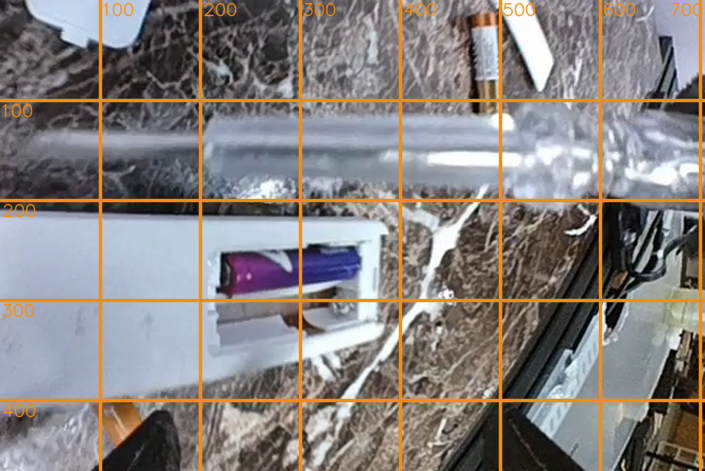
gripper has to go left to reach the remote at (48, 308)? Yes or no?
yes

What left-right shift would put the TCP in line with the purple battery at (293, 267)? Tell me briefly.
Roughly 10mm left.

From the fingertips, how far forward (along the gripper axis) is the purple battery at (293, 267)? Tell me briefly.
Around 35mm forward.

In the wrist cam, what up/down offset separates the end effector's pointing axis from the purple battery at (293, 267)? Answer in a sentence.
That's 19mm up, gripper frame.

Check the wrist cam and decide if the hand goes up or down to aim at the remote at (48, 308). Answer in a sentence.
The answer is up.

